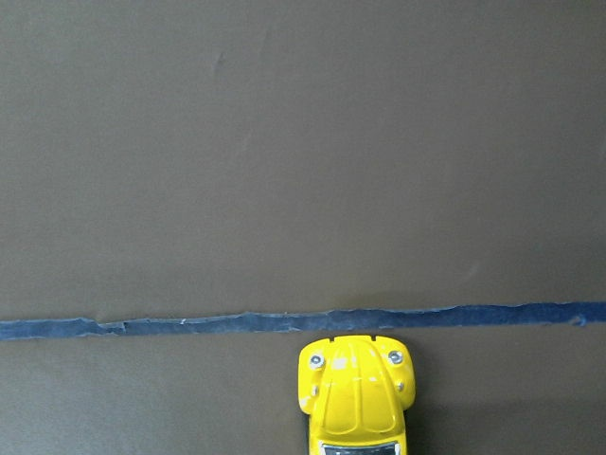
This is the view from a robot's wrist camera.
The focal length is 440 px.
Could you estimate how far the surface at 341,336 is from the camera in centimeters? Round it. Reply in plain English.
The depth at the surface at 341,336 is 19 cm.
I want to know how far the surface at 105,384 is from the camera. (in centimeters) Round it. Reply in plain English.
In camera coordinates, the surface at 105,384 has a depth of 20 cm.
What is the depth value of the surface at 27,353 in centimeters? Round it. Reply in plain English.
Along the camera's viewing axis, the surface at 27,353 is 20 cm out.
